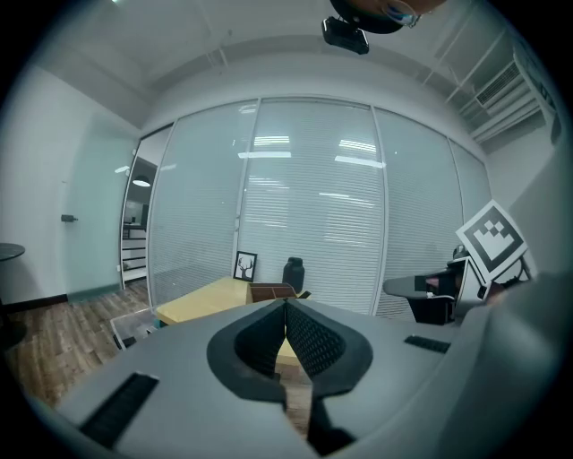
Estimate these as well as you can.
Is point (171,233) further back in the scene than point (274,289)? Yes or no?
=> yes
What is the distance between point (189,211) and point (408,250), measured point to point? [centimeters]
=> Around 180.6 centimetres.
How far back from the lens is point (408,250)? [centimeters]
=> Somewhere near 82.6 centimetres.
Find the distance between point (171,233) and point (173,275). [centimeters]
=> ~39.3 centimetres
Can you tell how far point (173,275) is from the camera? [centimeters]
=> Roughly 100.5 centimetres.
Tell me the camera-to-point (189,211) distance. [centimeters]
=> The depth is 100.5 centimetres.
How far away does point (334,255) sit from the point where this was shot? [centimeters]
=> 88.4 centimetres or so.
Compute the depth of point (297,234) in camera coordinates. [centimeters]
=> Approximately 91.5 centimetres.
